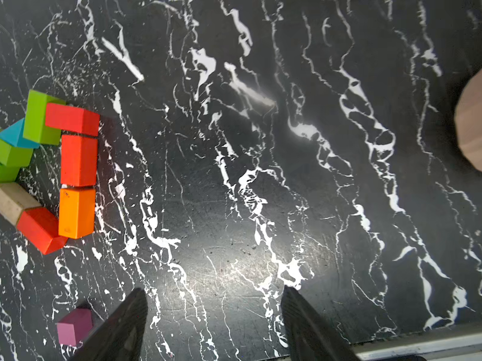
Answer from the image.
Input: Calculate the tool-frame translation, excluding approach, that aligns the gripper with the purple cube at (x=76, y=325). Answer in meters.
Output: 0.194m left and 0.201m down
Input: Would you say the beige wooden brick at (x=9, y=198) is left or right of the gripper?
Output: left
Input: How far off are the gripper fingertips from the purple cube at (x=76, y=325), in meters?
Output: about 0.298m
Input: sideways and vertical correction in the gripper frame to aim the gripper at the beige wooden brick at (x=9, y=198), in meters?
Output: 0.294m left and 0.059m down
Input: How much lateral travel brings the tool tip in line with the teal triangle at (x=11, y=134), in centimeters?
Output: 28.1cm left
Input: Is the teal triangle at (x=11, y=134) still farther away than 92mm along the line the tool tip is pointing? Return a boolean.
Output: true
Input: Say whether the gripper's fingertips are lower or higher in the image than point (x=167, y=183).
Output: lower
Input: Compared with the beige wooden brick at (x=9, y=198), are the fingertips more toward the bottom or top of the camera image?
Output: bottom
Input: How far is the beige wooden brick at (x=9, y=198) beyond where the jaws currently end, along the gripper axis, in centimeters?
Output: about 18.1cm
